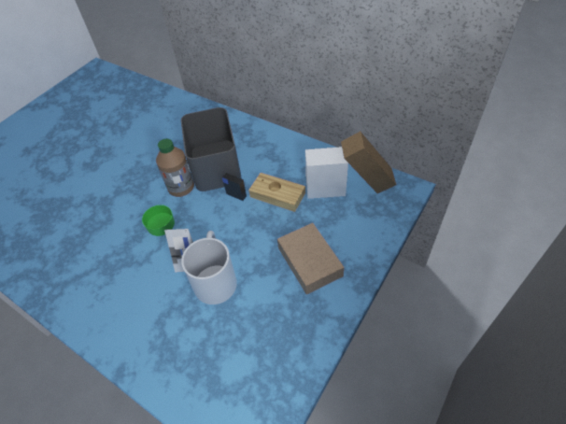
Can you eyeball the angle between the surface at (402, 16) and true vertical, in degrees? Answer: 0 deg
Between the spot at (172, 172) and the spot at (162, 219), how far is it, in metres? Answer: 0.101 meters
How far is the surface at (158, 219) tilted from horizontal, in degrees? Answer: 1 deg
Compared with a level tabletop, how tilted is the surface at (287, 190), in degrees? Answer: 0 deg
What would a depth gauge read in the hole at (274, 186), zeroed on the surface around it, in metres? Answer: 0.017 meters
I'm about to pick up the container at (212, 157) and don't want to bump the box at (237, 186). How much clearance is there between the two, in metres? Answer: 0.011 meters
